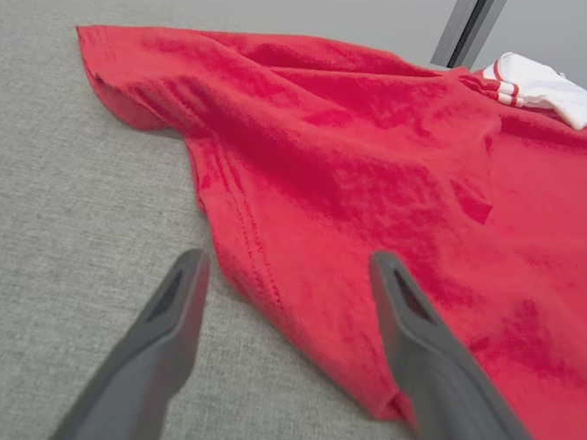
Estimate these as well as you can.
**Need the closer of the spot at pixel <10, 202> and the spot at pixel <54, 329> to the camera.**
Looking at the spot at pixel <10, 202> and the spot at pixel <54, 329>, the camera sits closer to the spot at pixel <54, 329>.

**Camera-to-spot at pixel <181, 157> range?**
From where the picture was taken, the spot at pixel <181, 157> is about 20.2 cm away.

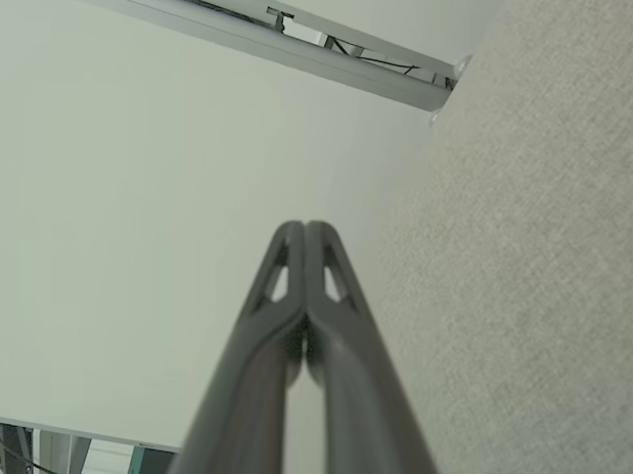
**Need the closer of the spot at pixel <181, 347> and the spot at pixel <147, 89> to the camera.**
Looking at the spot at pixel <181, 347> and the spot at pixel <147, 89>, the camera sits closer to the spot at pixel <147, 89>.

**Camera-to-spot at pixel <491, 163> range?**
From where the picture was taken, the spot at pixel <491, 163> is about 28.1 cm away.

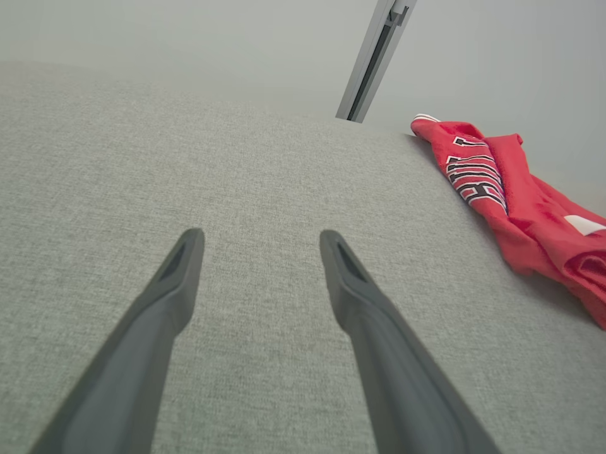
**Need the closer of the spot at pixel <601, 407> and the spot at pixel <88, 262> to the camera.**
Looking at the spot at pixel <601, 407> and the spot at pixel <88, 262>, the camera sits closer to the spot at pixel <88, 262>.

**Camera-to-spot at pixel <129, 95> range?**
From where the picture was taken, the spot at pixel <129, 95> is about 31.0 cm away.

